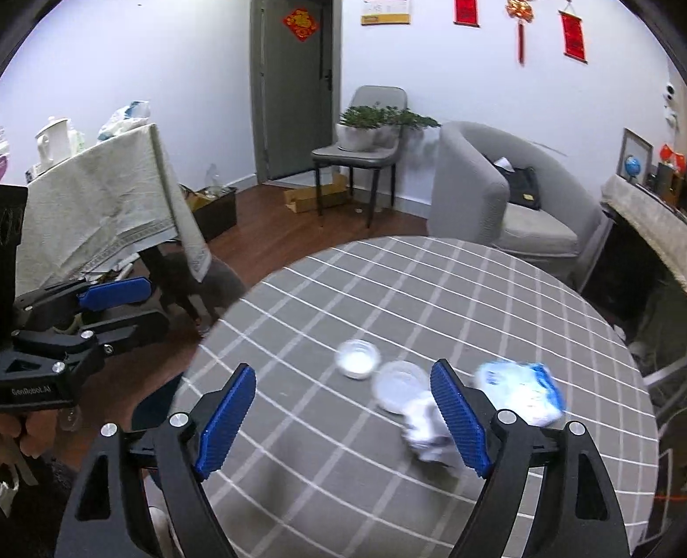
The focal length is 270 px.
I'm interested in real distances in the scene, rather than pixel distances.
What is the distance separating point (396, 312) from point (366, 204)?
64.60 inches

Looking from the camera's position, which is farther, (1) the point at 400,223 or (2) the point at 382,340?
(1) the point at 400,223

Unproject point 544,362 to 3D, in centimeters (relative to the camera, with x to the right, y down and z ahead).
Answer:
(18.7, 7.5, 19.1)

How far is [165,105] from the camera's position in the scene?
3.988ft

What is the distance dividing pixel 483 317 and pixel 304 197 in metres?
1.591

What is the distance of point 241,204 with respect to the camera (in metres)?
1.889

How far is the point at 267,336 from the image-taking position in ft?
0.724

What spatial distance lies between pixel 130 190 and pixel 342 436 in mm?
624

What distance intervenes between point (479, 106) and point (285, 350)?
1573 millimetres

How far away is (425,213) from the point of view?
1.629 metres

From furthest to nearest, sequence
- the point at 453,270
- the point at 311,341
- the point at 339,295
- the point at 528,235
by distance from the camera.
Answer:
the point at 528,235 → the point at 453,270 → the point at 339,295 → the point at 311,341

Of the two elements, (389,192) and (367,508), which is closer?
(367,508)

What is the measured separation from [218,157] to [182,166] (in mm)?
335

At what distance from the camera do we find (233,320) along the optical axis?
0.770 ft

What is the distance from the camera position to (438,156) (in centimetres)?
103.1

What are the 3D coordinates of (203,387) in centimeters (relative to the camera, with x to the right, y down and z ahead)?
(-10.8, 8.2, 17.5)

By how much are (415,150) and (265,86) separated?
1.456 metres

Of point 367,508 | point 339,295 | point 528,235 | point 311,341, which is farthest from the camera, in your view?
point 528,235

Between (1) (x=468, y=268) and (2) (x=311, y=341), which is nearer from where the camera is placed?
(2) (x=311, y=341)

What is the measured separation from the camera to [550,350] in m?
0.202

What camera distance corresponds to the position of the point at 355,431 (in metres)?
0.156

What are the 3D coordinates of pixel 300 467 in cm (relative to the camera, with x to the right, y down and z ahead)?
(-2.7, 11.5, 13.4)

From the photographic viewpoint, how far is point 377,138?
1320 millimetres
